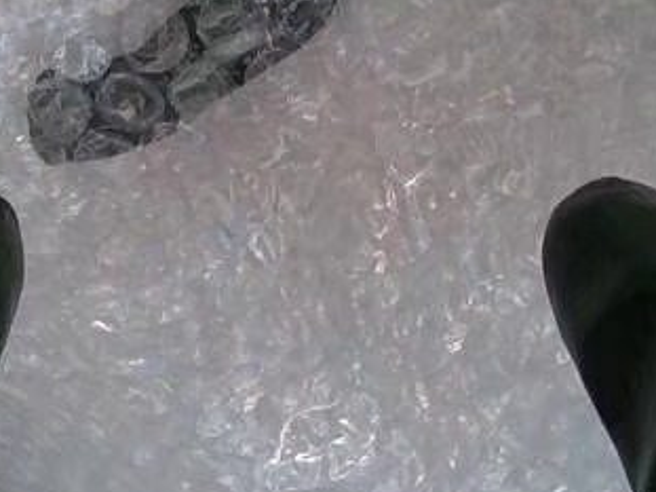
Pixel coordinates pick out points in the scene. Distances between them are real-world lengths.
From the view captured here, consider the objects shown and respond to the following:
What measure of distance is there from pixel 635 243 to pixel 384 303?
0.280 ft

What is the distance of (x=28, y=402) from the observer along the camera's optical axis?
0.185m

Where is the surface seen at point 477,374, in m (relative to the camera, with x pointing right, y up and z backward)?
(0.031, -0.027, -0.184)

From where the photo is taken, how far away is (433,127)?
14.4cm

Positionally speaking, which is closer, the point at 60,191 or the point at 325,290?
the point at 60,191

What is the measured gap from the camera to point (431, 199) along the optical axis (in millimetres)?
153

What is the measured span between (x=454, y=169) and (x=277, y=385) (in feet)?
0.203

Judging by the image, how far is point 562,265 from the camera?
10.0 cm

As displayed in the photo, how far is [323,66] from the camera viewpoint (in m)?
0.134

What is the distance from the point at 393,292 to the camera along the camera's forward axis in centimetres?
16.7

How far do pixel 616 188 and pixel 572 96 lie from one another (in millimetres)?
50

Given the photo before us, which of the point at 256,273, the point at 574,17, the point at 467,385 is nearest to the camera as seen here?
the point at 574,17

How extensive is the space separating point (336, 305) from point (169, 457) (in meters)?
0.060

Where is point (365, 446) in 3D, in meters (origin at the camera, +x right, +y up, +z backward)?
(0.008, -0.045, -0.197)

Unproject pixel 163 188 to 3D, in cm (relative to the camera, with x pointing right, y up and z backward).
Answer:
(-2.9, 1.0, -14.5)

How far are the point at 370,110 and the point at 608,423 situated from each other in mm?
66

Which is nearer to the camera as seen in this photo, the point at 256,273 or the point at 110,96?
the point at 110,96

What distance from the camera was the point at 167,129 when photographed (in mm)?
138

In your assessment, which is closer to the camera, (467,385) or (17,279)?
(17,279)

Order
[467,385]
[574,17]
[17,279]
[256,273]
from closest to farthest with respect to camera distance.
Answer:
[17,279] → [574,17] → [256,273] → [467,385]

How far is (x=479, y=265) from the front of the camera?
0.165 metres

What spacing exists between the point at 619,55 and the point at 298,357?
0.084m

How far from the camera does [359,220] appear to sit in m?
0.154
